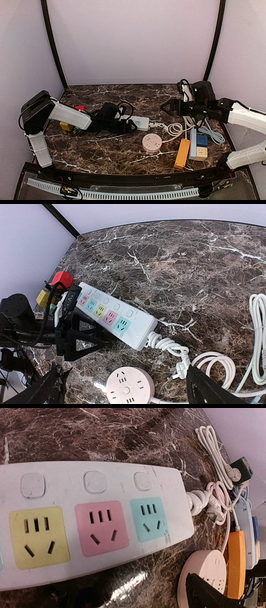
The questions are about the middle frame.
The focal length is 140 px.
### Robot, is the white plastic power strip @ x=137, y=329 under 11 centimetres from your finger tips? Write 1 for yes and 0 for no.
0

